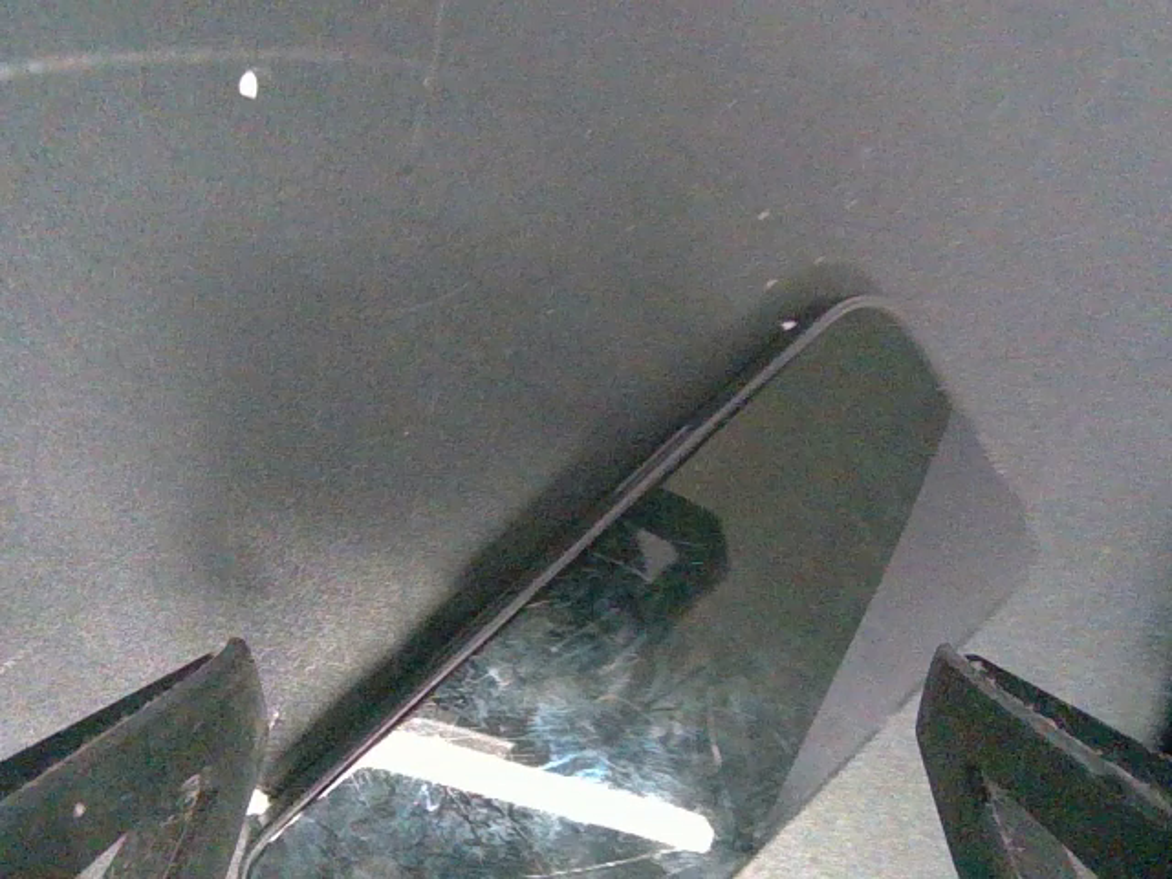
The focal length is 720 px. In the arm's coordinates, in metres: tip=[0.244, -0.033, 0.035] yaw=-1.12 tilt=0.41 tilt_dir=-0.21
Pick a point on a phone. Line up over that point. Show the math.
Phone: pixel (632, 718)
Where the gripper would land: (553, 624)
Error right in the image ~ 0.015 m
Error up in the image ~ -0.018 m
Image right, in the arm's axes = (cos(yaw), sin(yaw)) = (cos(-1.12), sin(-1.12)) = (0.436, -0.900)
Image up, in the arm's axes = (-sin(yaw), cos(yaw)) = (0.900, 0.436)
Move = error right * image right + error up * image up = 0.015 * (0.436, -0.900) + (-0.018) * (0.900, 0.436) = (-0.010, -0.021) m
New position = tip + move = (0.244, -0.033) + (-0.010, -0.021) = (0.234, -0.054) m
Distance to move = sqrt((-0.010)**2 + (-0.021)**2) = 0.023 m
Already lined up (within 0.02 m)? 0.023 >= 0.02, so no
